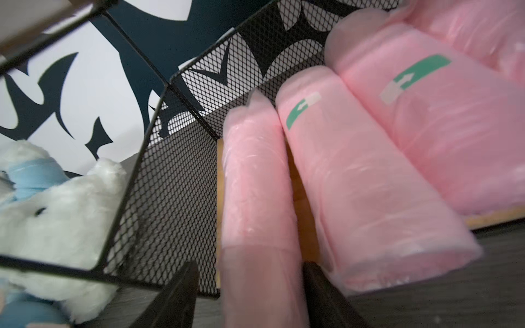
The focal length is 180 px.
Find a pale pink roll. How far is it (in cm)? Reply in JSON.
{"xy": [392, 236], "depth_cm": 6.3}
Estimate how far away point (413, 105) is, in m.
0.087
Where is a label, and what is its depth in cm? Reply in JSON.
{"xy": [432, 63], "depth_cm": 8.9}
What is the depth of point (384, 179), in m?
0.073
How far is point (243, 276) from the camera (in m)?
0.076
